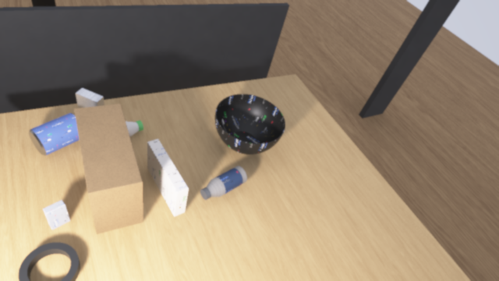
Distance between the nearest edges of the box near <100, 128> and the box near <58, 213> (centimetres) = 4.9 cm
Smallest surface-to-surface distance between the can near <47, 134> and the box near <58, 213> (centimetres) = 17.6 cm
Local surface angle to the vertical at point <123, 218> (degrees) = 0°
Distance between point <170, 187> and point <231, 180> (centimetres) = 16.8 cm
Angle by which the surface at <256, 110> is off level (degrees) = 67°
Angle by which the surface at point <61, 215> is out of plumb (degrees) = 0°
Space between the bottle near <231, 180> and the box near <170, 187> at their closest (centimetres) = 5.5 cm
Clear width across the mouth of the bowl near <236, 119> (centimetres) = 20.5 cm
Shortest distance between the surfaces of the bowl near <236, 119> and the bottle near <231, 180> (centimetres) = 4.3 cm
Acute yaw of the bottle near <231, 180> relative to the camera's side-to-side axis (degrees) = 41°
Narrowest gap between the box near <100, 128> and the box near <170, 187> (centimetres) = 4.5 cm
